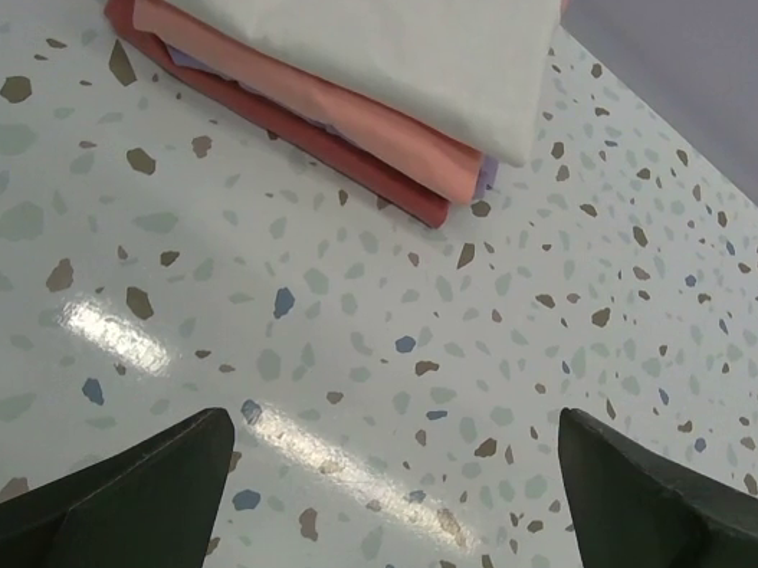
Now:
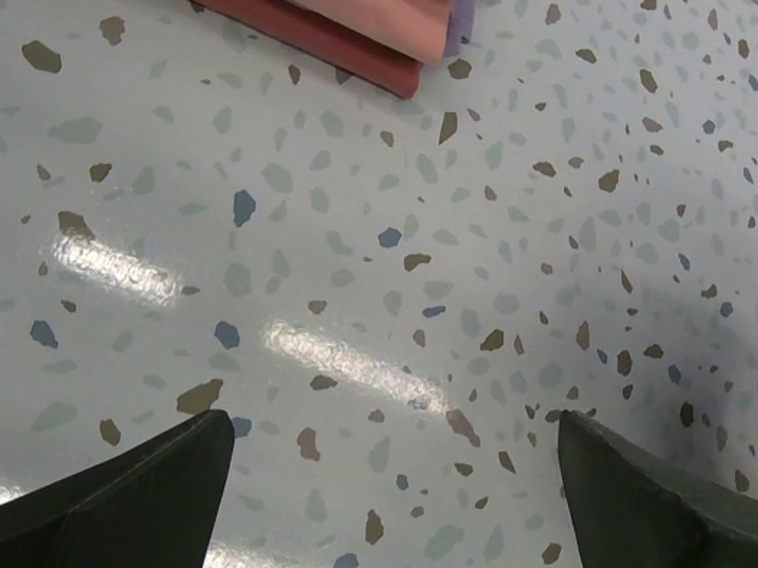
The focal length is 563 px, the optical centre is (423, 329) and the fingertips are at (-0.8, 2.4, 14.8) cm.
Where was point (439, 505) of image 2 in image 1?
out of view
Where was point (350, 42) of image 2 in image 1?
[393, 178]
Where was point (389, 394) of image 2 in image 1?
[388, 485]
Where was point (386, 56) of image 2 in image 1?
[421, 193]
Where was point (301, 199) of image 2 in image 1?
[333, 301]
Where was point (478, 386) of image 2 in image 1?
[469, 488]
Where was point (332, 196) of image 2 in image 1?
[360, 302]
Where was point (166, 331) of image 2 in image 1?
[199, 402]
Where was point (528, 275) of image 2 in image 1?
[523, 392]
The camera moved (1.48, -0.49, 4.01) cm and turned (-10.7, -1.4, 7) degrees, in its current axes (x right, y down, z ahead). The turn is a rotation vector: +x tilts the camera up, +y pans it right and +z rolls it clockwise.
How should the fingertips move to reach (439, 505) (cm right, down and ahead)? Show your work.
Same point in image 1: out of view, so can't triangulate
Depth by eye ≈ 34.5 cm
Right of the camera = (x − centre x) × depth ÷ focal length = (439 − 423) × 34.5 ÷ 563 = 1.0 cm
Down from the camera = (y − centre y) × depth ÷ focal length = (505 − 329) × 34.5 ÷ 563 = 10.8 cm
From the fingertips = (right, down, depth) − fingertips = (1.0, 10.8, 34.5) − (-0.8, 2.4, 14.8) = (1.8, 8.4, 19.7) cm
Would closing now pinch that exact spot? no
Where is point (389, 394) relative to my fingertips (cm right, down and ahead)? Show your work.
Same point in image 1: (388, 485)
Lens distortion: small
Without the rotation = (388, 485) rotated by (10.7, 1.4, -7) degrees = (415, 378)
Parallax in x = 415 − 389 = 26 px
Pixels from centre = 415 − 423 = -8 px
Depth = (focal length × move right − pixels from centre × move ahead) ÷ parallax = (563 × 1.48 − (-8) × 4.01) ÷ 26 = (833.24 − (-32.08)) ÷ 26 = 865.32 ÷ 26 = 33.3 cm
Right of the camera = (x − centre x) × depth ÷ focal length = (389 − 423) × 33.3 ÷ 563 = -2.0 cm
Down from the camera = (y − centre y) × depth ÷ focal length = (394 − 329) × 33.3 ÷ 563 = 3.8 cm
From the fingertips = (right, down, depth) − fingertips = (-2.0, 3.8, 33.3) − (-0.8, 2.4, 14.8) = (-1.2, 1.4, 18.5) cm
Would closing now pinch that exact spot? no
